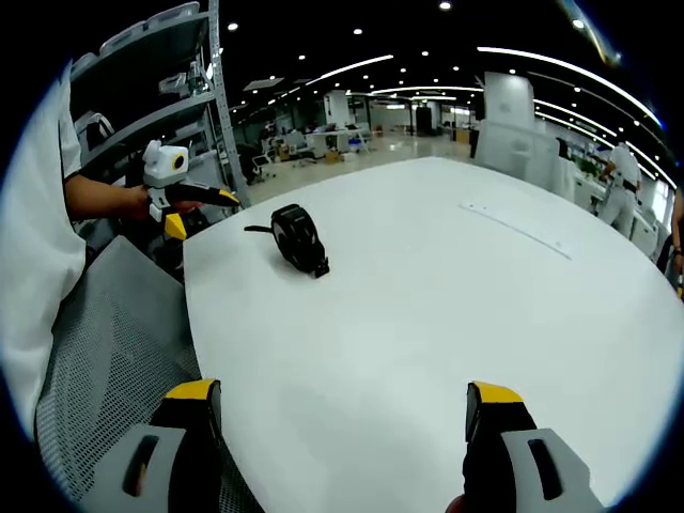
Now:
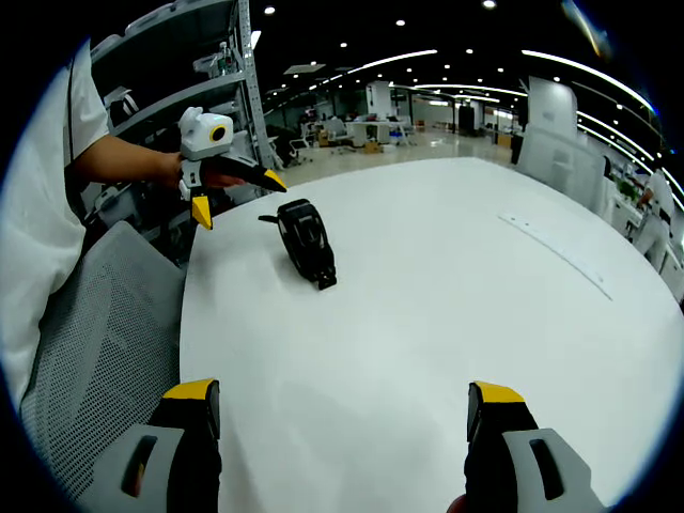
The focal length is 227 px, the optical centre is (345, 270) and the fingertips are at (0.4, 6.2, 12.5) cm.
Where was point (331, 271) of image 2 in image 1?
[324, 261]
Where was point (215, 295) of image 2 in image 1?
[218, 297]
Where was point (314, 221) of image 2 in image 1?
[307, 221]
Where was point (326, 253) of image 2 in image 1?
[317, 248]
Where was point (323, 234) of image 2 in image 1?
[314, 232]
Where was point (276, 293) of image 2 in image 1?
[278, 285]
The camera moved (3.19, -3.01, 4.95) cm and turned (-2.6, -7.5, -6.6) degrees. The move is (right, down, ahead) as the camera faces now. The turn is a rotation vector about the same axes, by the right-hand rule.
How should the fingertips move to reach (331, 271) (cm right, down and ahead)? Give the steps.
Same point in image 1: (324, 261)
Lens distortion: small
Corrected for the turn = (324, 261) rotated by (2.6, 7.5, 6.6) degrees = (355, 250)
Disparity in x = 355 − 331 = 24 px
Pixels from centre = 355 − 345 = 10 px
Depth = (focal length × move right − pixels from centre × move ahead) / disparity = (227 × 3.19 − 10 × 4.95) / 24 = (724.13 − 49.5) / 24 = 674.63 / 24 = 28.1 cm
Right of the camera = (x − centre x) × depth / focal length = (331 − 345) × 28.1 / 227 = -1.7 cm
Down from the camera = (y − centre y) × depth / focal length = (271 − 270) × 28.1 / 227 = 0.1 cm
Offset = (right, down, depth) − fingertips = (-1.7, 0.1, 28.1) − (0.4, 6.2, 12.5) = (-2.1, -6.1, 15.6) cm
Is that point where the fingertips would close? no
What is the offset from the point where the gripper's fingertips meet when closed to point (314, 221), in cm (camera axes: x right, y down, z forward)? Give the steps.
Same point in image 1: (307, 221)
Lens distortion: small
Corrected for the turn = (307, 221) rotated by (2.6, 7.5, 6.6) degrees = (343, 208)
Disparity in x = 343 − 314 = 29 px
Pixels from centre = 343 − 345 = -2 px
Depth = (focal length × move right − pixels from centre × move ahead) / disparity = (227 × 3.19 − (-2) × 4.95) / 29 = (724.13 − (-9.9)) / 29 = 734.03 / 29 = 25.3 cm
Right of the camera = (x − centre x) × depth / focal length = (314 − 345) × 25.3 / 227 = -3.5 cm
Down from the camera = (y − centre y) × depth / focal length = (221 − 270) × 25.3 / 227 = -5.5 cm
Offset = (right, down, depth) − fingertips = (-3.5, -5.5, 25.3) − (0.4, 6.2, 12.5) = (-3.9, -11.7, 12.8) cm
Is that point where the fingertips would close? no
